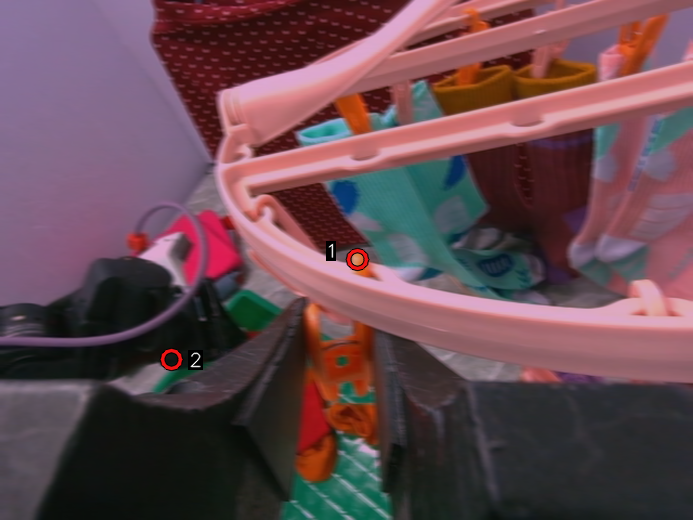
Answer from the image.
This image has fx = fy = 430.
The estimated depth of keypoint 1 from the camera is 5.0 in.
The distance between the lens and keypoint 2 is 17.7 in.
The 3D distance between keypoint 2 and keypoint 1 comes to 15.5 in.
